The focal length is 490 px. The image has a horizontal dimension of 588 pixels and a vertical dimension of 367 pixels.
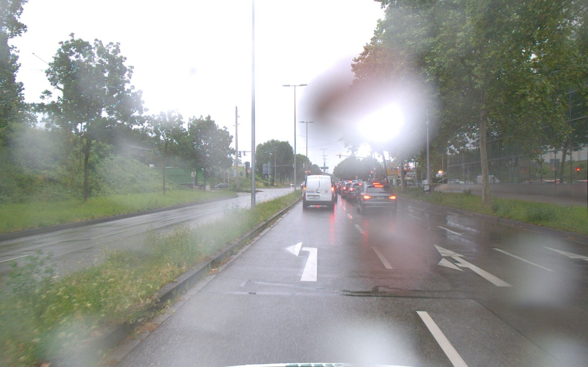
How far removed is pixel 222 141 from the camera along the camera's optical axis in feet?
189

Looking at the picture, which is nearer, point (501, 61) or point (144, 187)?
point (501, 61)

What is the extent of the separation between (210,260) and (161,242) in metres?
1.28

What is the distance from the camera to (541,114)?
931 inches

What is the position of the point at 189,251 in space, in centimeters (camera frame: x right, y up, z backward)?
(-173, -106, -779)

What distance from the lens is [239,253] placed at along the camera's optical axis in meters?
10.2

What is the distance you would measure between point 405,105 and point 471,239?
18.3 meters

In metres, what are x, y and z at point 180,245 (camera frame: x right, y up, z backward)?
(-1.89, -1.00, -7.92)

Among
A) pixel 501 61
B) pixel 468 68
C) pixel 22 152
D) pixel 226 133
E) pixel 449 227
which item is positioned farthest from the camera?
pixel 226 133

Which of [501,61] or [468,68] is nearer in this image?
[501,61]

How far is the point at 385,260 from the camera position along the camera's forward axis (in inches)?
376

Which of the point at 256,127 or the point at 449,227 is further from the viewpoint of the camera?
the point at 256,127

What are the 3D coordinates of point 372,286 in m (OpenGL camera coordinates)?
(1.08, -1.47, -7.23)

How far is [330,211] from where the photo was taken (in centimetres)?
2655

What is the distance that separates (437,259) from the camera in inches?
387

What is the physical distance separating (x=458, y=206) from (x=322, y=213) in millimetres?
7544

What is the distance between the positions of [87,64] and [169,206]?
9.54m

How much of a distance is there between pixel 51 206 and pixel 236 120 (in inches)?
2182

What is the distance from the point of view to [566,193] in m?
37.4

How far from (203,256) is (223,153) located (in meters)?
49.3

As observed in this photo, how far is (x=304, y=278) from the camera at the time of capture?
302 inches

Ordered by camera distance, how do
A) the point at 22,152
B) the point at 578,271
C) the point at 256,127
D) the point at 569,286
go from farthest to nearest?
the point at 22,152 → the point at 256,127 → the point at 578,271 → the point at 569,286

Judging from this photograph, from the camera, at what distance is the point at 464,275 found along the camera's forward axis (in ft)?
26.7
